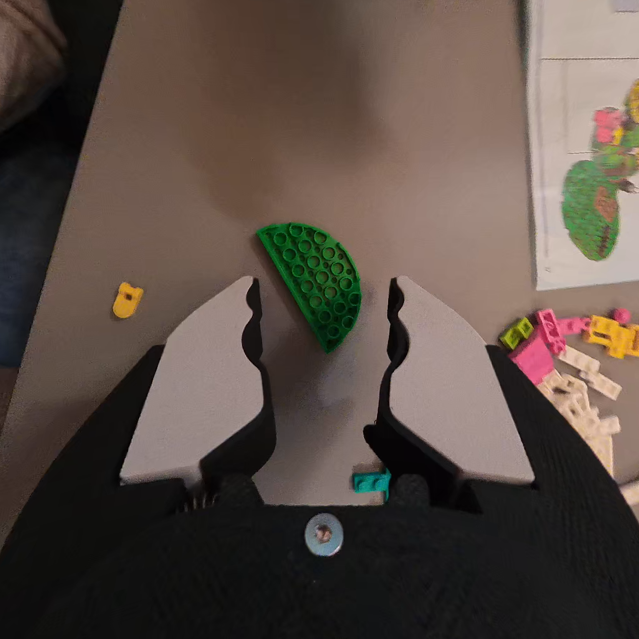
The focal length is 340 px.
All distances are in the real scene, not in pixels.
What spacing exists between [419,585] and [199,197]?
14.9cm

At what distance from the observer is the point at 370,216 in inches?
6.15

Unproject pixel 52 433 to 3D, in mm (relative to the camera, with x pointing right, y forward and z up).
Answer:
(-115, 150, -48)

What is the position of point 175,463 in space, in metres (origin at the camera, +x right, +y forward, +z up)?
(-0.027, 0.065, -0.027)

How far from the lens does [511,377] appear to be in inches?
3.20

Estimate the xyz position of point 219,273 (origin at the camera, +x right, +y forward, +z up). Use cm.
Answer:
(-4.5, 15.1, 2.1)

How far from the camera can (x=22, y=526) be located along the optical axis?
57mm

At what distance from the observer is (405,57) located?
14.9 cm

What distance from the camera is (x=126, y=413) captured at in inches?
2.95

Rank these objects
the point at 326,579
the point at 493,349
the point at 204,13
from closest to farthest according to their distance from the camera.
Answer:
the point at 326,579
the point at 493,349
the point at 204,13

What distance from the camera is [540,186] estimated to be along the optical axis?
16.4cm

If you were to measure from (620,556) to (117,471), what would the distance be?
0.276 ft

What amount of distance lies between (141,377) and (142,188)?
0.321 feet

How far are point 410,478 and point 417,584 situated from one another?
17mm

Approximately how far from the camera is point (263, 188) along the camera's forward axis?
0.149 metres

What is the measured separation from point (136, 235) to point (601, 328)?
23.1cm

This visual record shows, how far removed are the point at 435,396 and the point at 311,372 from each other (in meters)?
0.090

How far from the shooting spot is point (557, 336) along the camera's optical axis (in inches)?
6.57

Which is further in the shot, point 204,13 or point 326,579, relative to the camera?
point 204,13

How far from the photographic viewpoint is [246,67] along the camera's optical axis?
0.466 feet

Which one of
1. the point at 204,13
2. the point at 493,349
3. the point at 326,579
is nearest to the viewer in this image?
the point at 326,579

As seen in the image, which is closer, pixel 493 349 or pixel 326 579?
pixel 326 579
